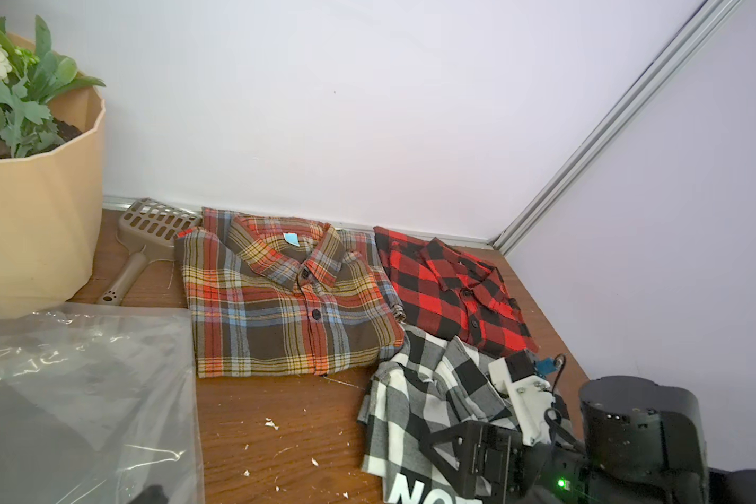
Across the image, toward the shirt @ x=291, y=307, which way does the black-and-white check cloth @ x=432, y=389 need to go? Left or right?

Left

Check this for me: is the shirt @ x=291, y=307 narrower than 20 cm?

Nope

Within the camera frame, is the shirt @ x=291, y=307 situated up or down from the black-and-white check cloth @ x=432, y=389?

Up

